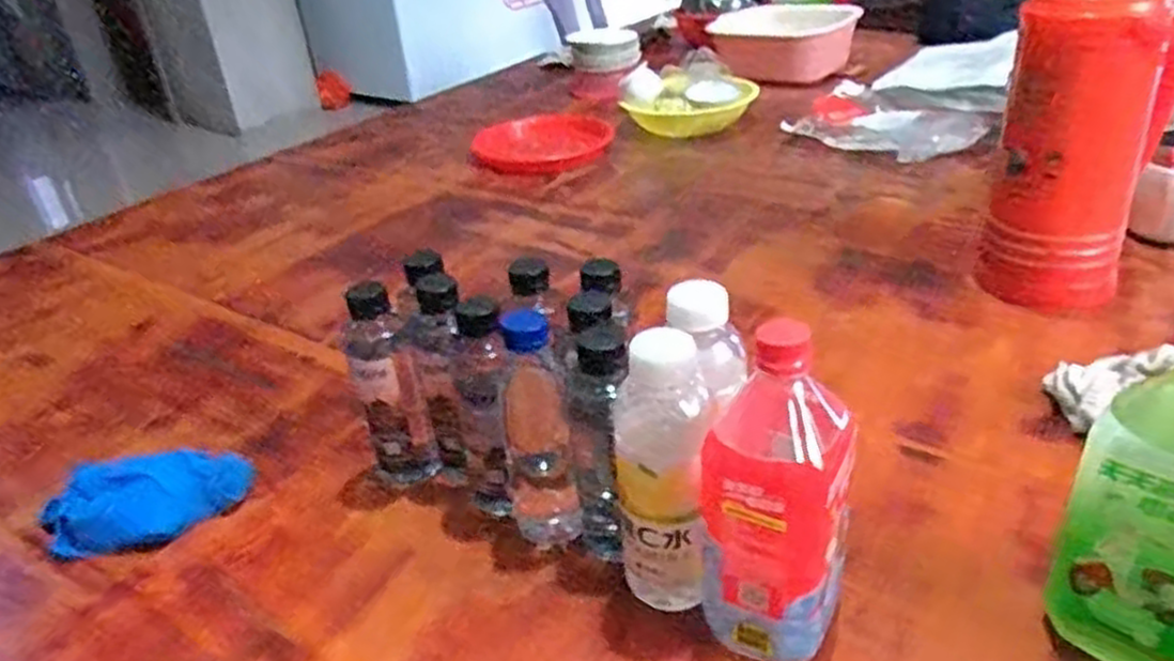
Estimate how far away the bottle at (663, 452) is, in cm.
52.9
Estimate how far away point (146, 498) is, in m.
0.69
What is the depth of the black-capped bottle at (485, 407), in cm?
64.6
